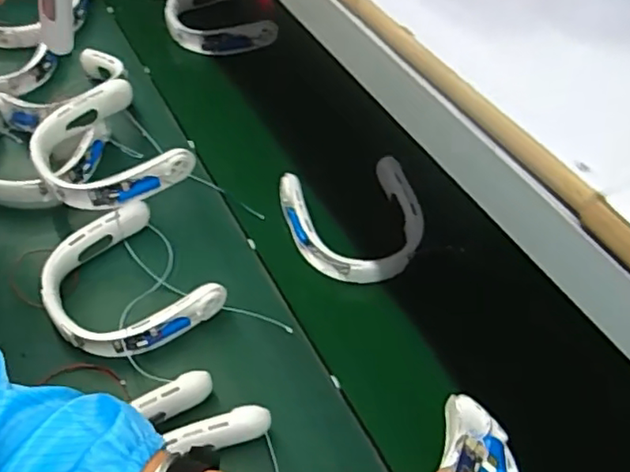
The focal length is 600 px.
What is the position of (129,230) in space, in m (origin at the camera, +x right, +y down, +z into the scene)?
(-0.279, -0.008, 0.882)

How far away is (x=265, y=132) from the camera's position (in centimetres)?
126.2

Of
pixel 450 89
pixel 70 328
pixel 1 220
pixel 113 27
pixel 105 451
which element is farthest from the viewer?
pixel 113 27

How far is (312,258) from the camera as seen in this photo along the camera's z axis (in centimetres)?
90.4

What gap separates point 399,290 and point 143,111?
1.798 feet

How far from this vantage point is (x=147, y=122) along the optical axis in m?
1.049

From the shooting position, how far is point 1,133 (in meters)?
1.001

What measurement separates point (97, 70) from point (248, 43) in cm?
31.7

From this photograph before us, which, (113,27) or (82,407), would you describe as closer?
(82,407)

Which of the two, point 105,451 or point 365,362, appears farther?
point 365,362

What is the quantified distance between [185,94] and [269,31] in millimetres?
220

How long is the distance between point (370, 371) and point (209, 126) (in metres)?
0.630

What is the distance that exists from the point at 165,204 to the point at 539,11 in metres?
0.626

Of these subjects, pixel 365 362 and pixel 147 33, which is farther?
pixel 147 33

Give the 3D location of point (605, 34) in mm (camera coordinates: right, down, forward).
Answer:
(200, -140, 453)

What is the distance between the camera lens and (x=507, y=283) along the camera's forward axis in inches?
35.71

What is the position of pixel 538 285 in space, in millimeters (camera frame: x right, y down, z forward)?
(314, 71, 892)

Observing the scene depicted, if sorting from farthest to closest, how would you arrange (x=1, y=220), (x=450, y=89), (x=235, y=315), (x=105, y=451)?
(x=1, y=220) > (x=235, y=315) > (x=450, y=89) > (x=105, y=451)

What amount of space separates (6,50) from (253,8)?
0.518 meters

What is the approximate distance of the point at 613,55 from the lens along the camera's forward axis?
44.9 cm

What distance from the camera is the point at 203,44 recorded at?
1246 mm

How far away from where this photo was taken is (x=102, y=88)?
0.954 metres

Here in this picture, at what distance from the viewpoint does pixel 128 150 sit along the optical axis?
102.3cm
